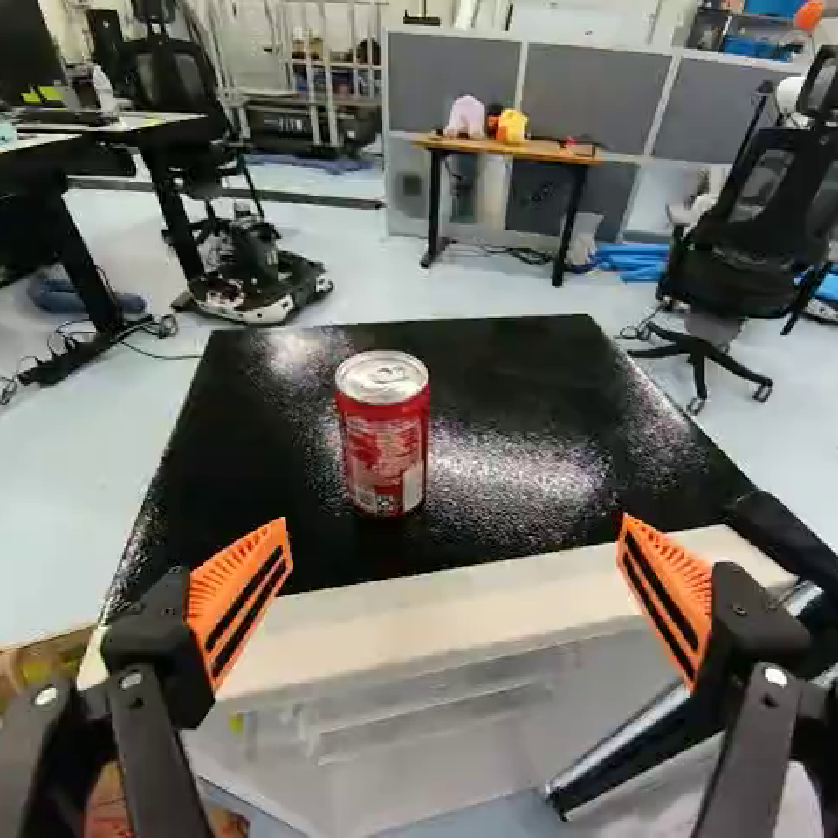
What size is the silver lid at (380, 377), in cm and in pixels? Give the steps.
Real size ≈ 5.5 cm
Edges: (336, 377), (426, 377)
Size in the image = 426 - 336 = 90 px
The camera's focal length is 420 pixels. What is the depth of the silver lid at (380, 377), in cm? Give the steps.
Distance from the camera = focal length × real size / size in the image = 420 × 5.5 / 90 = 25.7 cm
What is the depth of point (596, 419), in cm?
39.7
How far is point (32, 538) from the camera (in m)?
1.123
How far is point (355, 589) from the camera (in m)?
0.254
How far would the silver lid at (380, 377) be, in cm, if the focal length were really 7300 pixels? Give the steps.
Distance from the camera = focal length × real size / size in the image = 7300 × 5.5 / 90 = 446.1 cm
